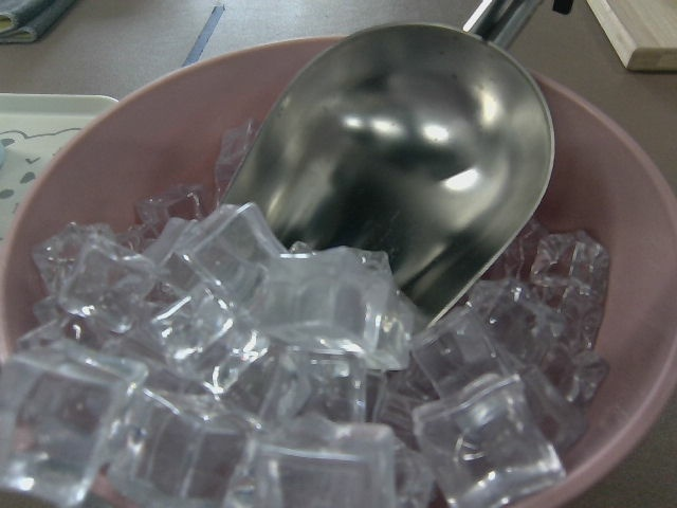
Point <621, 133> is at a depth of 16.5 cm.
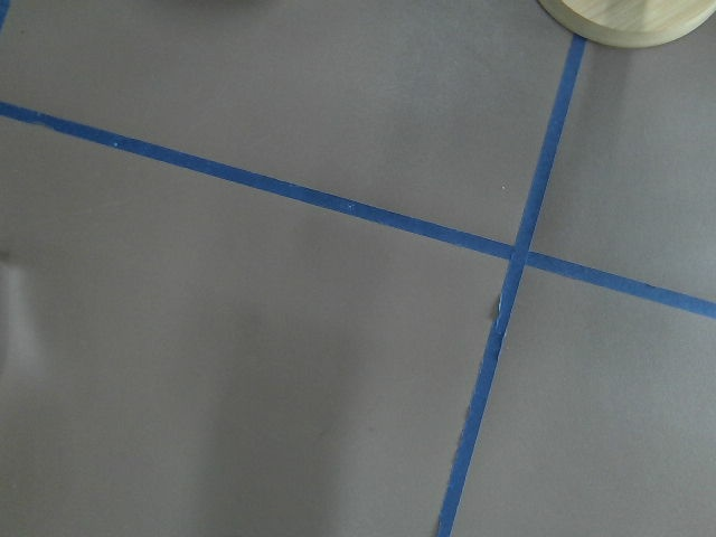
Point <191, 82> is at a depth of 36.3 cm.
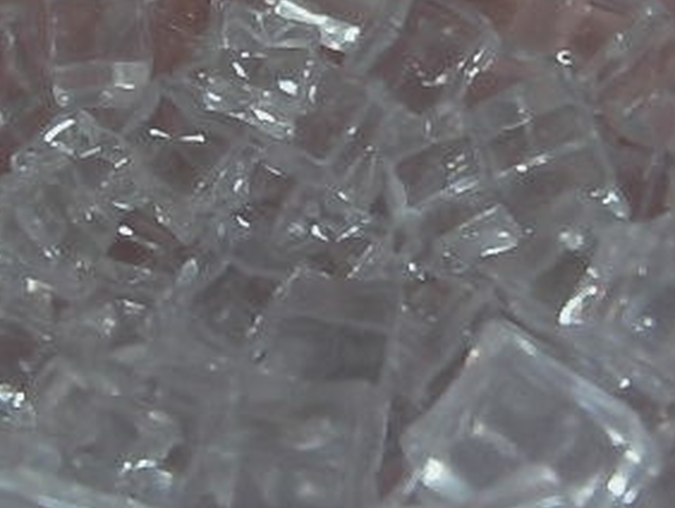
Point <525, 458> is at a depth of 14.3 cm.
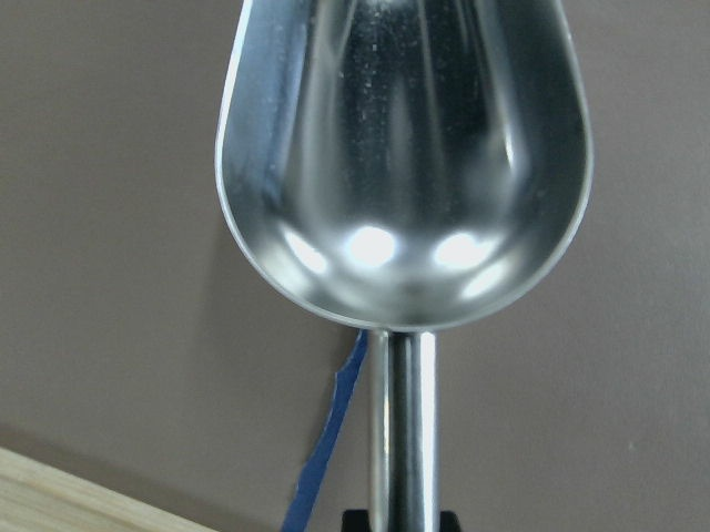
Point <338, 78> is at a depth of 14.5 cm.
